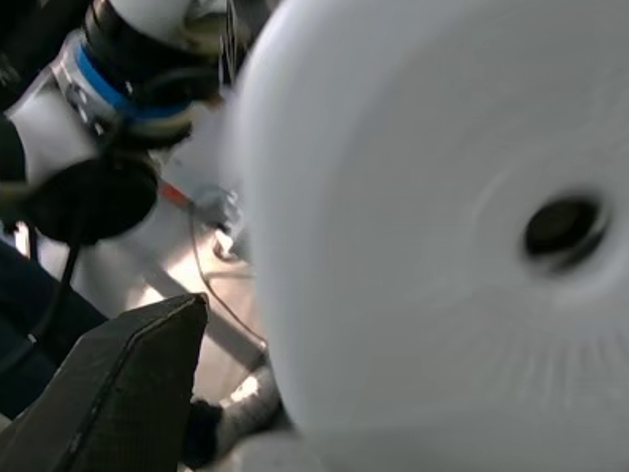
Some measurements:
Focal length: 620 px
Question: What's the range from the camera to pixel <157, 141>? Use a full sentence.
Answer: In this image, the depth of pixel <157, 141> is roughly 33 centimeters.

Question: Need depth of pixel <360, 187> from the camera. Use a full sentence.
Answer: The estimated depth of pixel <360, 187> from the camera is 6 centimeters.

Question: Give me the range from the camera to pixel <499, 468>. Use a full sentence.
Answer: From the viewpoint of this photo, pixel <499, 468> is 6 centimeters away.

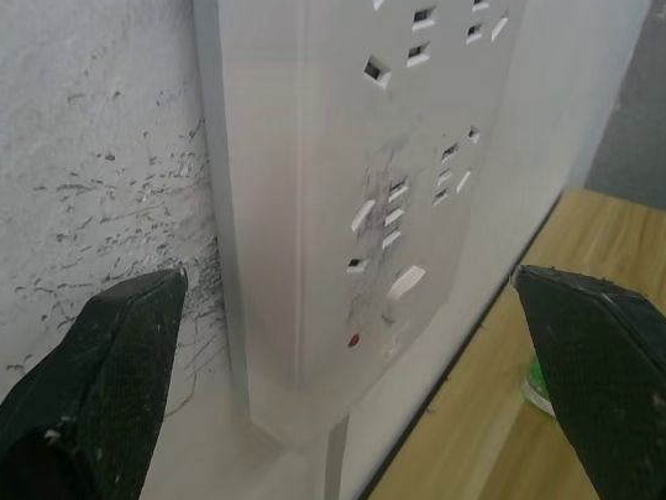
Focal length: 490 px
Question: What's the range from the camera to pixel <297, 86>? Use a full sentence.
Answer: In this image, the depth of pixel <297, 86> is roughly 8 centimeters.

Question: Need depth of pixel <139, 125> from the camera. Use a full sentence.
Answer: The estimated depth of pixel <139, 125> from the camera is 9 centimeters.

Question: Give me the range from the camera to pixel <121, 175>. Use a full sentence.
Answer: From the viewpoint of this photo, pixel <121, 175> is 9 centimeters away.

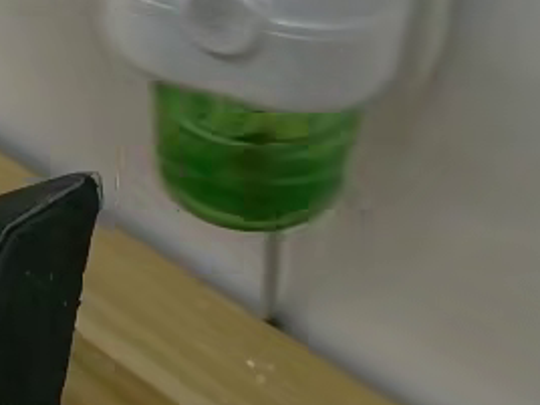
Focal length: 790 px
Question: What's the range from the camera to pixel <11, 262>? Use a full sentence.
Answer: In this image, the depth of pixel <11, 262> is roughly 8 centimeters.

Question: Need depth of pixel <69, 268> from the camera. Use a full sentence.
Answer: The estimated depth of pixel <69, 268> from the camera is 9 centimeters.

Question: Give me the range from the camera to pixel <5, 355>. Use a full sentence.
Answer: From the viewpoint of this photo, pixel <5, 355> is 7 centimeters away.

